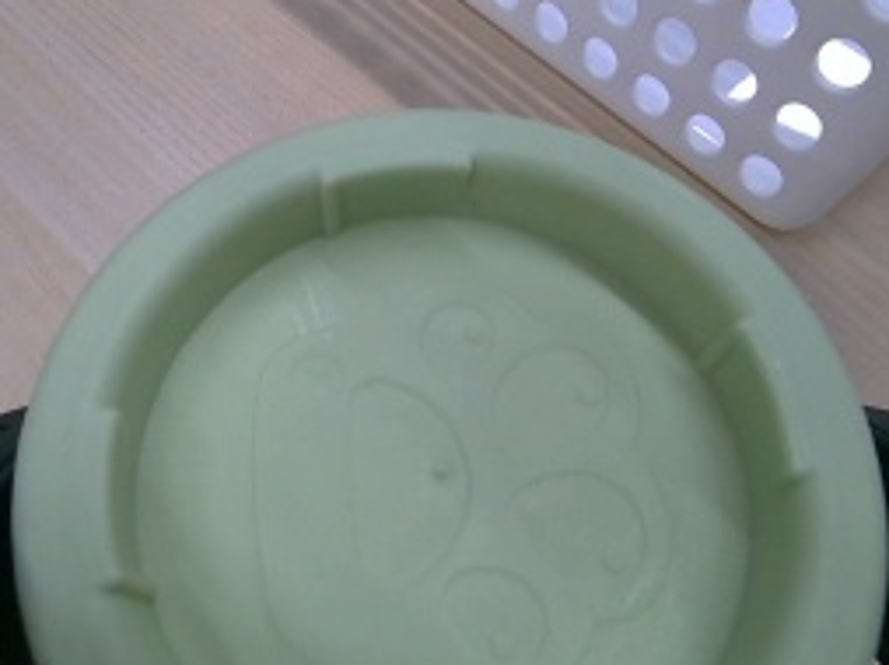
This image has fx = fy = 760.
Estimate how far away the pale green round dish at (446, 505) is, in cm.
6.7
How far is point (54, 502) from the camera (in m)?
0.064
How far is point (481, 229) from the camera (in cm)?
7.9
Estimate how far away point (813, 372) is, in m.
0.070
